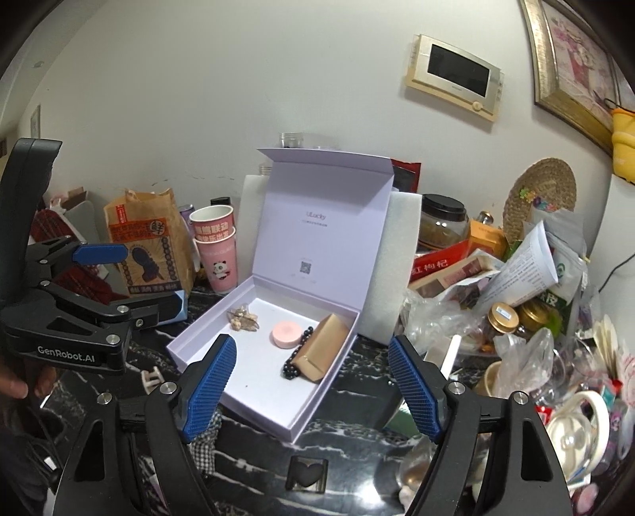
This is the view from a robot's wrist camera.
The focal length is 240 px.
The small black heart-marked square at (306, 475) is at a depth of 197 mm.
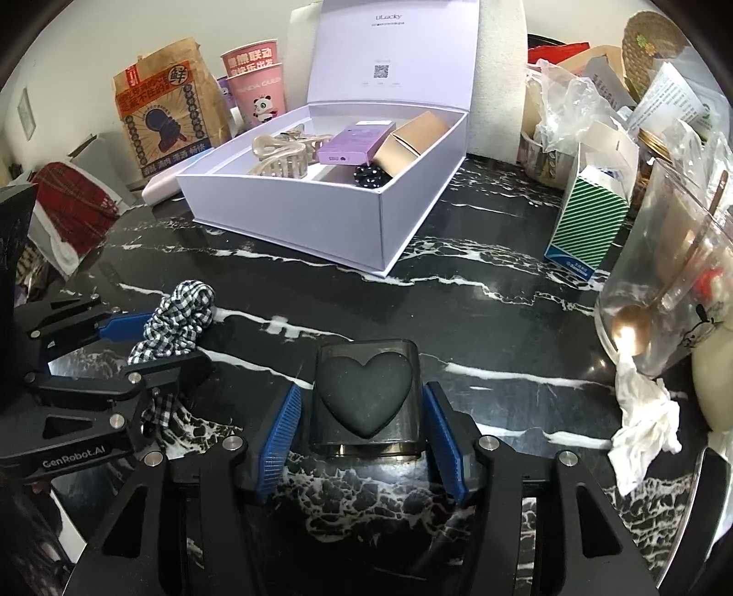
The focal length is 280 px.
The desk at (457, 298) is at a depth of 161 mm.
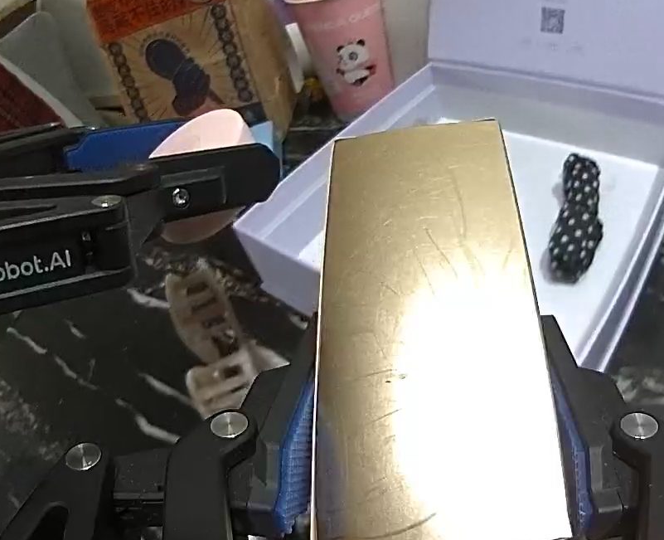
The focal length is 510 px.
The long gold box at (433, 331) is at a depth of 96 mm.
